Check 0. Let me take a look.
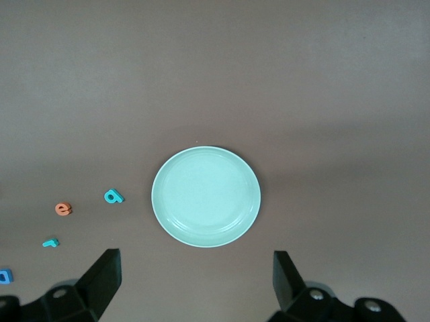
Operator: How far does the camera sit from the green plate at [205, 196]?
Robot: 495 mm
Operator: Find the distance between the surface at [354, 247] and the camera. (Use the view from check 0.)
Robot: 526 mm
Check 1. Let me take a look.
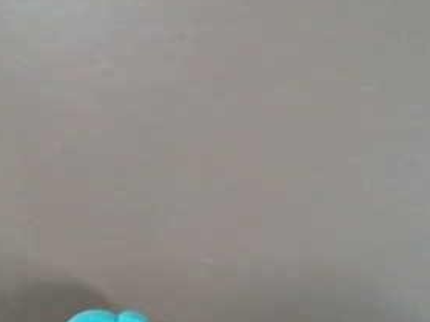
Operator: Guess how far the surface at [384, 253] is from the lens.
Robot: 186 mm
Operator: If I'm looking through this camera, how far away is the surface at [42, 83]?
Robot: 175 mm
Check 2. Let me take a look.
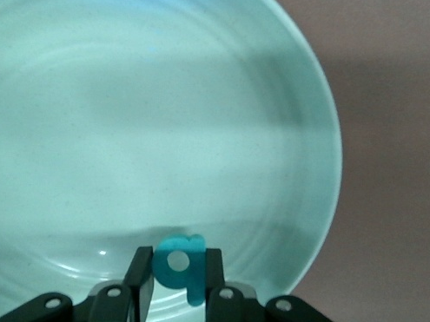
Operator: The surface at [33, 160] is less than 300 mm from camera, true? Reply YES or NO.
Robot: YES
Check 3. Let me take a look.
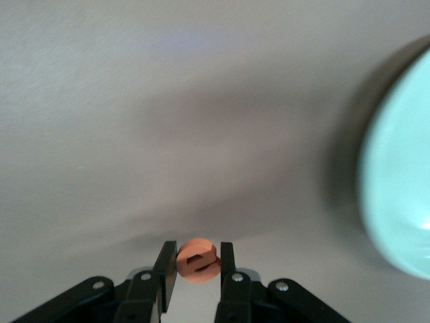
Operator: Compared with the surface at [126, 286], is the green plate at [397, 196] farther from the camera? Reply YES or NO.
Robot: YES
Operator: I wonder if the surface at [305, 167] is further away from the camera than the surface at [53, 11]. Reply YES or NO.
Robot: YES
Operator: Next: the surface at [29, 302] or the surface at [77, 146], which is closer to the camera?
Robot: the surface at [77, 146]
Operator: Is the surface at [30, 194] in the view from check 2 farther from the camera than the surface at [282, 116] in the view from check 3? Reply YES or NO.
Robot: NO
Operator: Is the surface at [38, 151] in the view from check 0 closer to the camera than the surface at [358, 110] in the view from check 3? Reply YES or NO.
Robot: NO
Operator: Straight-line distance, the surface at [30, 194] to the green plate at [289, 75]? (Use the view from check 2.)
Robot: 127 mm
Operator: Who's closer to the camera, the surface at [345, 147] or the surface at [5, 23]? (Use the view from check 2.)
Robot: the surface at [5, 23]
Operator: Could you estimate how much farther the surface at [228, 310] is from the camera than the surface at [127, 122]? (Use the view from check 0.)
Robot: 104 mm
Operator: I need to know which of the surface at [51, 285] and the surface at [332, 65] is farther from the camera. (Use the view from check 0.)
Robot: the surface at [51, 285]
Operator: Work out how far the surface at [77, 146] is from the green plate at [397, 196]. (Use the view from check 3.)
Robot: 238 mm
